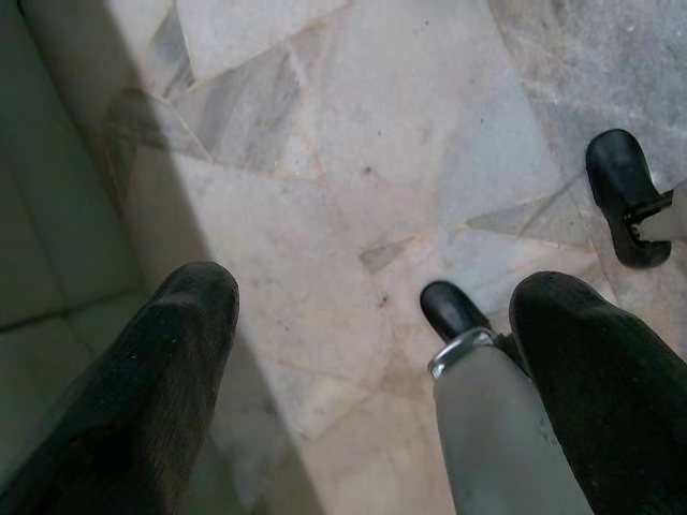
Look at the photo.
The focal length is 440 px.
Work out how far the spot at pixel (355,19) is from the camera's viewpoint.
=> 63.7 centimeters.
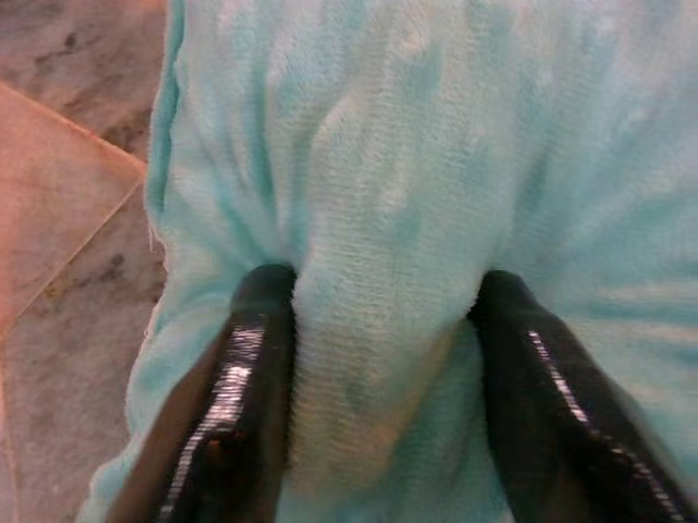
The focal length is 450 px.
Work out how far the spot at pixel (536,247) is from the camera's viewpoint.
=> 9.9 centimeters.
